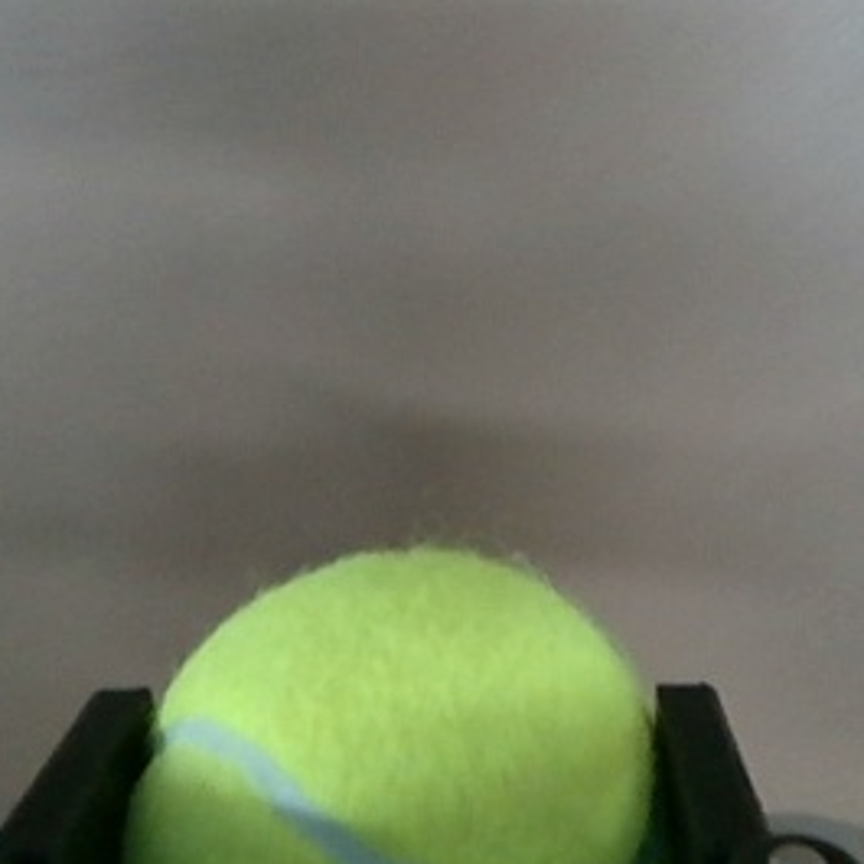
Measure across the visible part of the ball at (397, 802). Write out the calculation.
Physical span ~ 5.6 cm
Opposite edges: (132, 802), (653, 802)
Span in the image = 653 - 132 = 521 px
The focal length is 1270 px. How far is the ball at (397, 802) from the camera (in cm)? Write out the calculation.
Depth = focal length * physical span / span in the image = 1270 * 5.6 / 521 = 13.7 cm
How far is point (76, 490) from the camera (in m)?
0.278
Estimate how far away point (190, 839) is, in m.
0.128
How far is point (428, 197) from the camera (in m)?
0.256
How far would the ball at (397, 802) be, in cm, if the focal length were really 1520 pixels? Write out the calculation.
Depth = focal length * physical span / span in the image = 1520 * 5.6 / 521 = 16.3 cm
